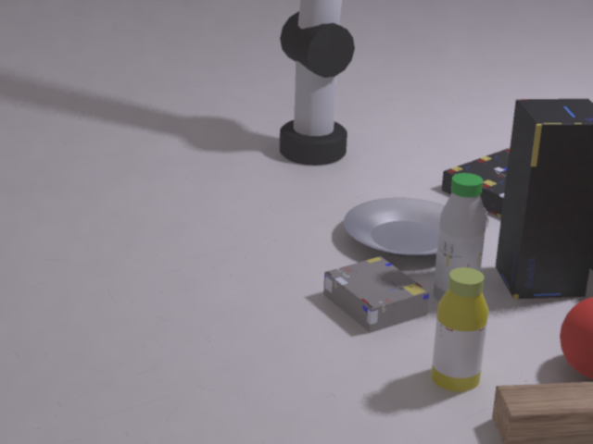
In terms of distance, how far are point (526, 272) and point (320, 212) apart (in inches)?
11.22

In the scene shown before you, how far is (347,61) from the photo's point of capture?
1407 millimetres

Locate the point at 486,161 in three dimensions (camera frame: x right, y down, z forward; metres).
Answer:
(0.240, -0.077, 1.407)

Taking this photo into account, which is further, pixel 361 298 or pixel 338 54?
pixel 338 54

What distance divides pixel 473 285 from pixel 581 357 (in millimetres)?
127

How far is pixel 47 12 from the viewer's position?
204.3 cm

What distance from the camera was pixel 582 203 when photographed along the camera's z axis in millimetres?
1109

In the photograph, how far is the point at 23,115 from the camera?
1.578 metres

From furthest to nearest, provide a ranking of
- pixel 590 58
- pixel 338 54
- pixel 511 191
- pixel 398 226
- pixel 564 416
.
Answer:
pixel 590 58 > pixel 338 54 > pixel 398 226 > pixel 511 191 > pixel 564 416

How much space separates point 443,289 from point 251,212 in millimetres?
286

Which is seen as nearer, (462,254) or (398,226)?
(462,254)

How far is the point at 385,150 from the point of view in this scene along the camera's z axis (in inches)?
59.10

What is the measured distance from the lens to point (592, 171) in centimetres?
109.5

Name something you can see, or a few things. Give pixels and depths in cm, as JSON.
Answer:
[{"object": "bottle", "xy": [460, 230], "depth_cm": 109.8}]

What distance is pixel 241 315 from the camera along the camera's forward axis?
1.107 m

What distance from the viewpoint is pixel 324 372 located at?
1022mm

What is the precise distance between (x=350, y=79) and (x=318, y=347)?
30.83 inches

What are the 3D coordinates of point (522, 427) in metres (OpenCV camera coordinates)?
(0.185, 0.169, 0.916)
